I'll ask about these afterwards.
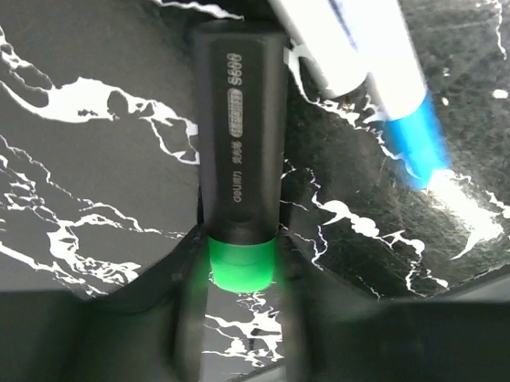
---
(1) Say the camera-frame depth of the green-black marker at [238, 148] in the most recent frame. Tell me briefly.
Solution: It's about 10.7 cm away.
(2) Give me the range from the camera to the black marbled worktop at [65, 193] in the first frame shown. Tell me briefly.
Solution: Roughly 14.1 cm.
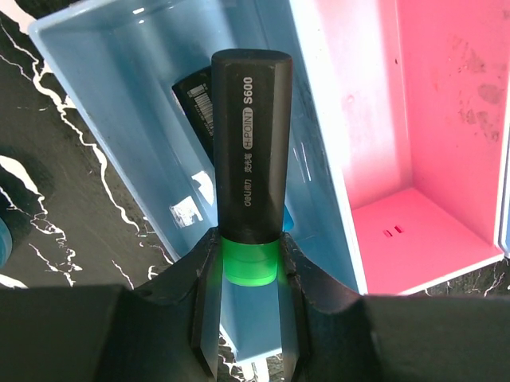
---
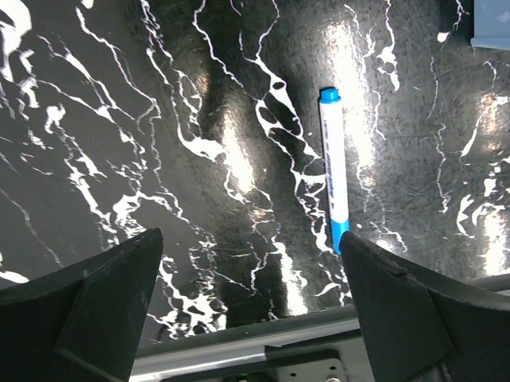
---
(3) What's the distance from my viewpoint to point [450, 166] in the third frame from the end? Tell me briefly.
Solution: Depth: 12.3 cm.
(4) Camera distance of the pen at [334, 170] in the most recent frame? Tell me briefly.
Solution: Close to 21.0 cm.
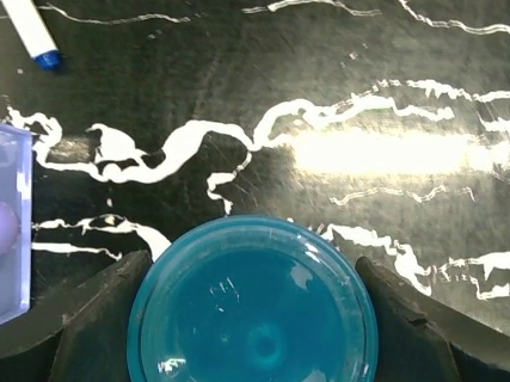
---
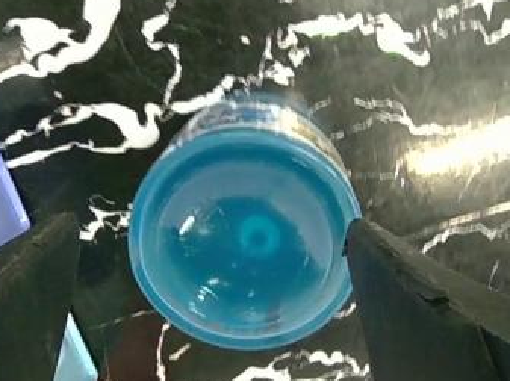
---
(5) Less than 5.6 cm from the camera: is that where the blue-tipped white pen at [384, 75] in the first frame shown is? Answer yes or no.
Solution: no
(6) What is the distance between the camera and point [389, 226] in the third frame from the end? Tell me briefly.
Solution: Depth: 23.7 cm.
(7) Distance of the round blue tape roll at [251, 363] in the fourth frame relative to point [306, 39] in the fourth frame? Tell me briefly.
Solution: 13.0 cm
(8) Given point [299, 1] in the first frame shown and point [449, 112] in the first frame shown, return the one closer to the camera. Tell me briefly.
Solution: Point [299, 1] in the first frame shown, I think.
